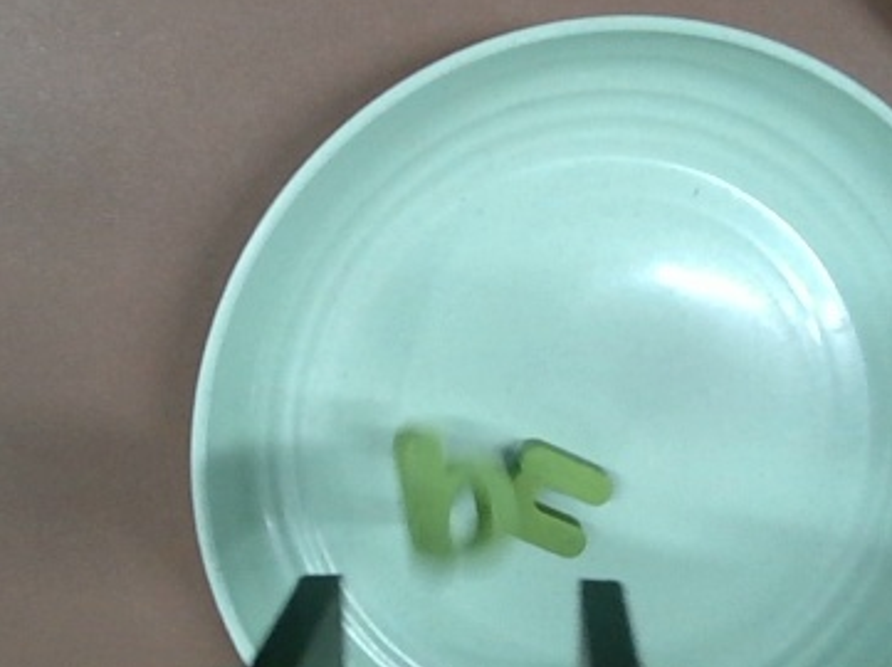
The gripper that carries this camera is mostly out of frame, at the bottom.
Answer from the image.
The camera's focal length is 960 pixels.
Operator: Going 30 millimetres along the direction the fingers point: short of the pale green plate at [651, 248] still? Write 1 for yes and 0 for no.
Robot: 1
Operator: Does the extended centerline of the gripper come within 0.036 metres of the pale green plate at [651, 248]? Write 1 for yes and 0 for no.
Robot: 0
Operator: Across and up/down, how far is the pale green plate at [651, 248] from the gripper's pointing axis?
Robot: right 43 millimetres and up 68 millimetres
